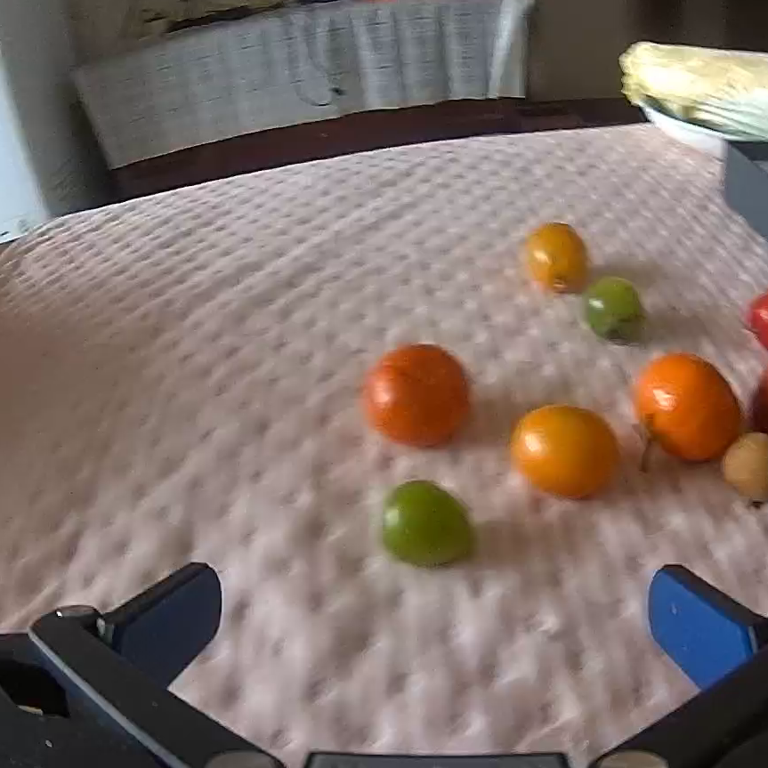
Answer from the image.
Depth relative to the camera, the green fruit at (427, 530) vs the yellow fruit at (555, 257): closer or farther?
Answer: Closer
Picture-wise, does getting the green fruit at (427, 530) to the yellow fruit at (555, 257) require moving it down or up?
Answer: Up
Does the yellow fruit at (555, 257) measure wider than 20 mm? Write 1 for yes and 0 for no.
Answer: 1
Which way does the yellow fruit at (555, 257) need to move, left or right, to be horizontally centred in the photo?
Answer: Left
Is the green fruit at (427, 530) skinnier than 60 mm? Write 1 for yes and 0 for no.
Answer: 1
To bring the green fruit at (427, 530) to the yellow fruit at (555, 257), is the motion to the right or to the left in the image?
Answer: Right
